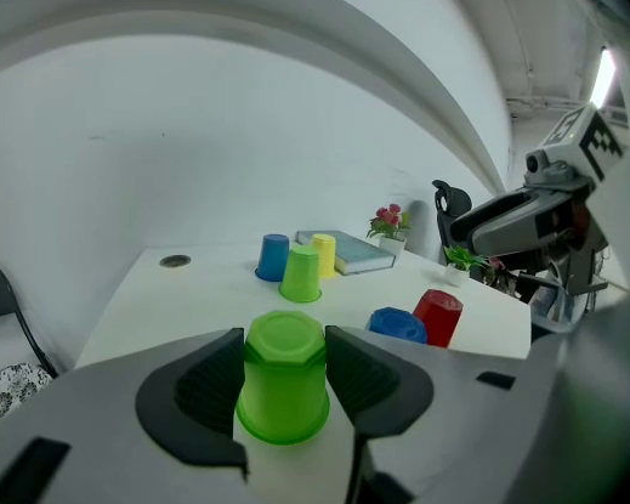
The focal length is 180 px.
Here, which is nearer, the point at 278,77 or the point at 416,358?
the point at 416,358

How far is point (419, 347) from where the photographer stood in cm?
7.8

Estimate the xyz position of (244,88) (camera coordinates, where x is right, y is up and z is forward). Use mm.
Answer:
(-166, 423, 345)

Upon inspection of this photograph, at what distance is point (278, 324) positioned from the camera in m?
0.11

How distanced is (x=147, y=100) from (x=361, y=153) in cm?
66.9

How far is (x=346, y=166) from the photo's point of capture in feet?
1.97

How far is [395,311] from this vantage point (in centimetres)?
15.8

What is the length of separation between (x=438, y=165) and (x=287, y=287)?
1.18 m

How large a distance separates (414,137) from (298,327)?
39.54 inches

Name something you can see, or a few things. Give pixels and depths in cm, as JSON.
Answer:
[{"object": "green cup", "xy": [283, 377], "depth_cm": 10.1}]

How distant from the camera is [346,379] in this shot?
9.4cm

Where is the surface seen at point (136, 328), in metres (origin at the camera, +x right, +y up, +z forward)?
(-0.213, -0.100, 0.154)

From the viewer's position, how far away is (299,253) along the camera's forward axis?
269 millimetres

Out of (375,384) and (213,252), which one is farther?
(213,252)

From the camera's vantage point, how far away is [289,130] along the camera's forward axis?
453 mm

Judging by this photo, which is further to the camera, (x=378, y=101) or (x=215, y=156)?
(x=378, y=101)

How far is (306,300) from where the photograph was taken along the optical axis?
28.5 cm

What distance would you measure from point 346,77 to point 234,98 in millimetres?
400
